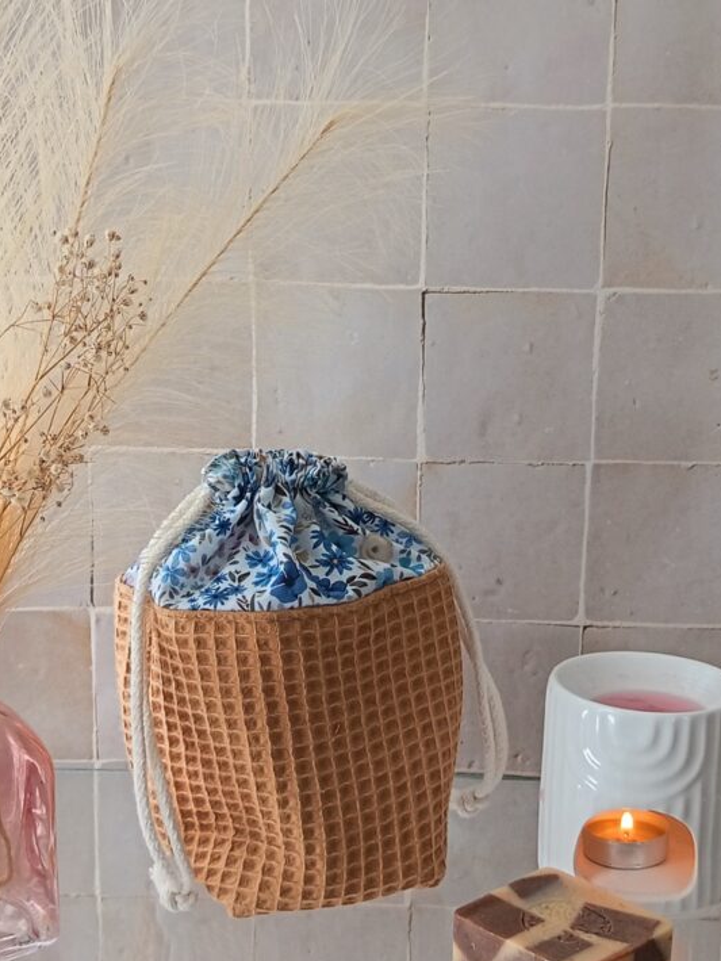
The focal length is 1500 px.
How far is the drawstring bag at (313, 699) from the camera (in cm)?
71.3
